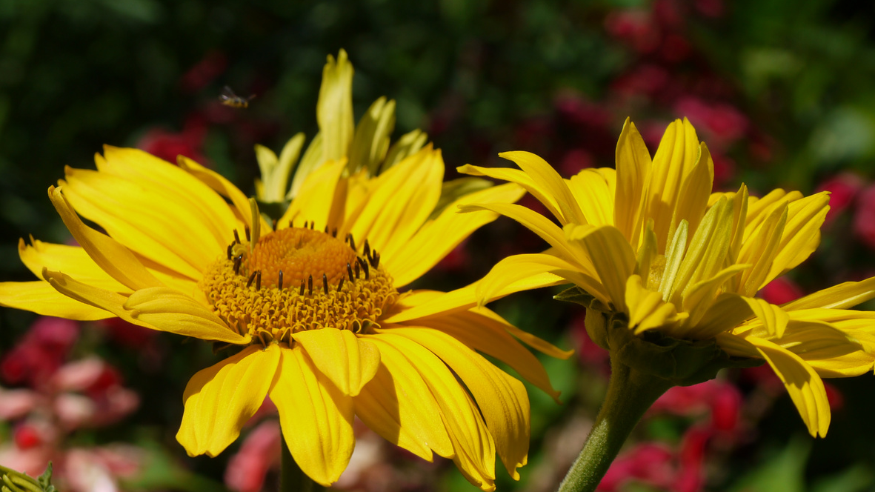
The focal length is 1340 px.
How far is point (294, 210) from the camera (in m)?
0.193
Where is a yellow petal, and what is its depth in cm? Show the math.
Pixel: (462, 298)
Edge pixels: (383, 317), (560, 278)
Size in the image = sqrt((560 - 383)**2 + (317 - 278)**2) = 181 px
True size ~ 2.3 cm
Depth = focal length * true size / size in the image = 1340 * 2.3 / 181 = 17.0 cm
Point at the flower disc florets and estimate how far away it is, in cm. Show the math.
Pixel: (298, 285)
Edge pixels: (201, 287), (393, 283)
Size in the image = sqrt((393 - 201)**2 + (287 - 283)**2) = 192 px
True size ~ 2.6 cm
Depth = focal length * true size / size in the image = 1340 * 2.6 / 192 = 18.1 cm
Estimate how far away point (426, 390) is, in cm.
16.2
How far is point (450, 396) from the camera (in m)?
0.162
